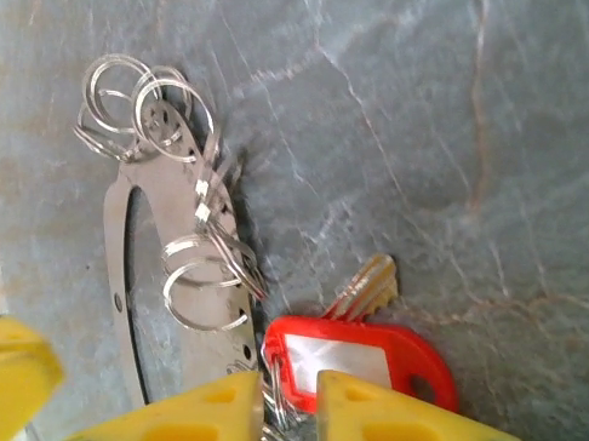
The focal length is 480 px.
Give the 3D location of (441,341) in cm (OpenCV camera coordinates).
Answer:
(2.5, 2.0, 8.0)

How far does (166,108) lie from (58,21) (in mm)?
118

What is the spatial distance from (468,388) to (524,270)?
0.076 feet

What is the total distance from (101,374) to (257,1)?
237 millimetres

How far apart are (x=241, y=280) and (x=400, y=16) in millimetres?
75

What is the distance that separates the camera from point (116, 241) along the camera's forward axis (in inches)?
8.04

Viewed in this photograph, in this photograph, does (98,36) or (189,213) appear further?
(98,36)

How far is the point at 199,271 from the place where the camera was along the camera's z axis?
0.147 m

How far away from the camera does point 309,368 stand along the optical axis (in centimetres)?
10.5

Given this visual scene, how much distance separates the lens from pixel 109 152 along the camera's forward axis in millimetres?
192

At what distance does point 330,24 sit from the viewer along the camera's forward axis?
0.087 m

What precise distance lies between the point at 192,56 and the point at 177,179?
3.9 centimetres

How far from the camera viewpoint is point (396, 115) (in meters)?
0.079

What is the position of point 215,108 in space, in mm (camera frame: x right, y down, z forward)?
(-21, -29, 123)

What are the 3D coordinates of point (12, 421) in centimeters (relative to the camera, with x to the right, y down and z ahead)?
(-7.7, 5.5, 12.8)

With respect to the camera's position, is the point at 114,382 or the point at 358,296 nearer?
the point at 358,296

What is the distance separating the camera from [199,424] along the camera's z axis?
7.1 cm

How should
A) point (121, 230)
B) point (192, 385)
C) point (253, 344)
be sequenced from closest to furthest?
point (253, 344) → point (192, 385) → point (121, 230)

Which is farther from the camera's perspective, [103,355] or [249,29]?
[103,355]

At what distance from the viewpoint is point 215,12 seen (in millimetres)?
115

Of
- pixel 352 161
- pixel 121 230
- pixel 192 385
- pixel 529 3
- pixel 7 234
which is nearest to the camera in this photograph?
pixel 529 3

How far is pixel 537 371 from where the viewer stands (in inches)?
2.68

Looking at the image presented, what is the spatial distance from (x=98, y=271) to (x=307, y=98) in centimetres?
17.9
